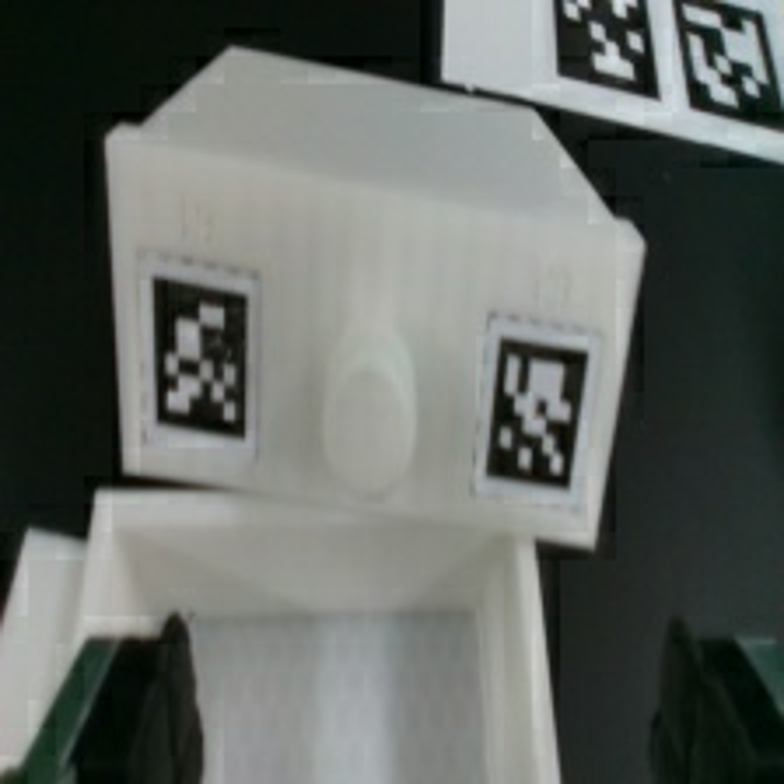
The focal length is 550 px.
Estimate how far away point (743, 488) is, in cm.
19.4
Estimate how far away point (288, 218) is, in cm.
11.3
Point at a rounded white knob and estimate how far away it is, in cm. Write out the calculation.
Position in the image: (372, 397)
Edges: (323, 413), (414, 413)
Span in pixels = 414 - 323 = 91 px
Real span ≈ 1.7 cm
Distance = focal length × real span / span in pixels = 550 × 1.7 / 91 = 10.3 cm
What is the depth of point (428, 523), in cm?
13.1
